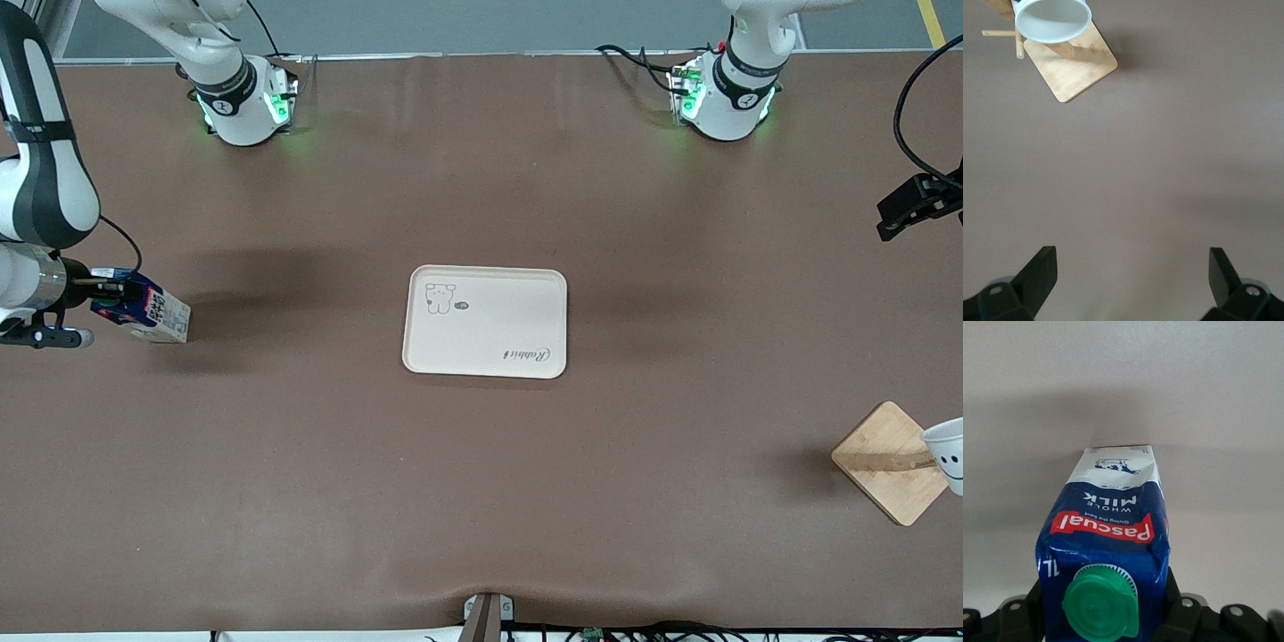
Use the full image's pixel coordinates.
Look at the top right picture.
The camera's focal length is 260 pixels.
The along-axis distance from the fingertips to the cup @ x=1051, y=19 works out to 18.5 cm.
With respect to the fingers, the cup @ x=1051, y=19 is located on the left.
